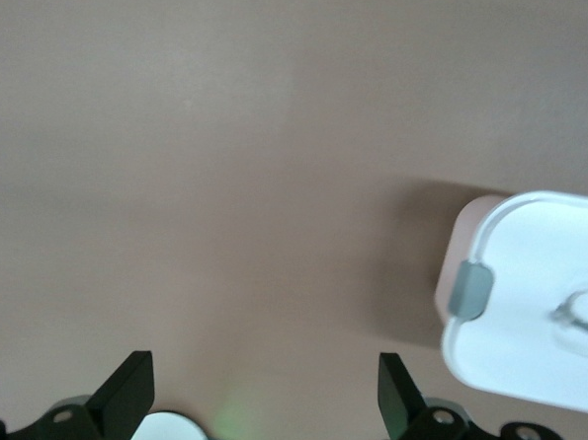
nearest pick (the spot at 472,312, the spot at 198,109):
The spot at 472,312.
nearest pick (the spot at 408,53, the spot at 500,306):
The spot at 500,306.
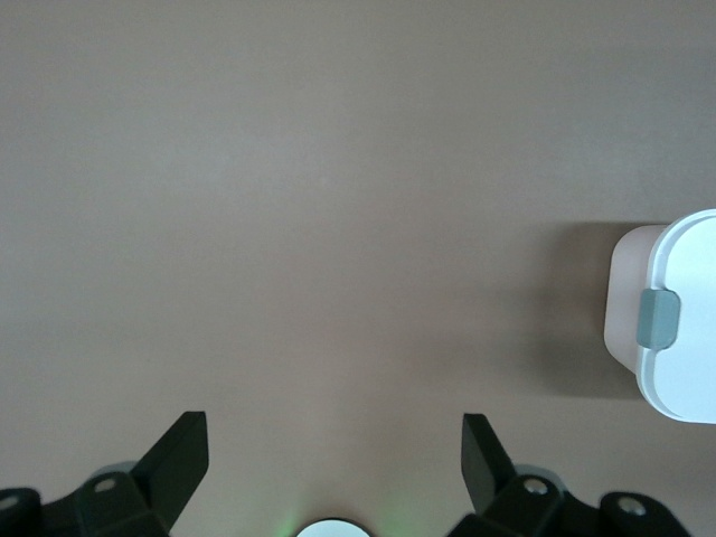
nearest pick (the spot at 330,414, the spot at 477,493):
The spot at 477,493.
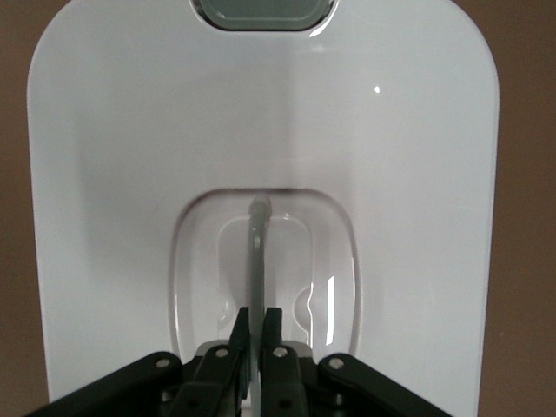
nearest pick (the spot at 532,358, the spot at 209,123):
The spot at 209,123.
